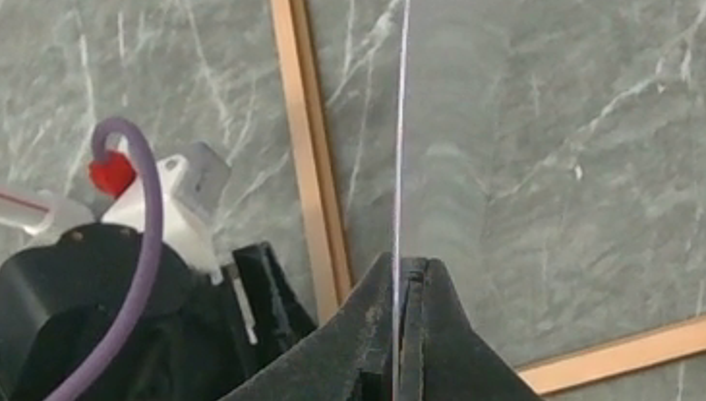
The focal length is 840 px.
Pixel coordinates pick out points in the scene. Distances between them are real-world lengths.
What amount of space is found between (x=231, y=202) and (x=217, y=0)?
6.86 inches

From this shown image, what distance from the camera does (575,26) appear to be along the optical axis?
20.99 inches

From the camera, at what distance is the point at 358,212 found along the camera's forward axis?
1.874 feet

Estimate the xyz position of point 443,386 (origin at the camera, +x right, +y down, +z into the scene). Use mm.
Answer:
(10, 19, 87)

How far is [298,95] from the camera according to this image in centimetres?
60.4

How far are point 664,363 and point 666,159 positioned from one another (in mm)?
120

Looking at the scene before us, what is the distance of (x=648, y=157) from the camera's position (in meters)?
0.489

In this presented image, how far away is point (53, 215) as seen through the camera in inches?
24.96

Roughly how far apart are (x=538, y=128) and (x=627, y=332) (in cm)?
13.9

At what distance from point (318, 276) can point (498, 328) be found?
0.414 ft

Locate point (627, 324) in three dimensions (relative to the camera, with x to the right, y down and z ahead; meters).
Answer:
(0.157, 0.071, 0.470)

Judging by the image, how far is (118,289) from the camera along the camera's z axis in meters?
0.334

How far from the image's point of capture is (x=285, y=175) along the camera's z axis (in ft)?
1.991

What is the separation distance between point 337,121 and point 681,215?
0.247m

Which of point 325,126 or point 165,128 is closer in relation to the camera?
point 325,126

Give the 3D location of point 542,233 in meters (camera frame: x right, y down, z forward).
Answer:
(0.117, 0.020, 0.508)

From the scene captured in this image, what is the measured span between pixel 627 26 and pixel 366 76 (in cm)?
18.5

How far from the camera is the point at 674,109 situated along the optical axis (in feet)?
1.605

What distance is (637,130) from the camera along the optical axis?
49.6 centimetres
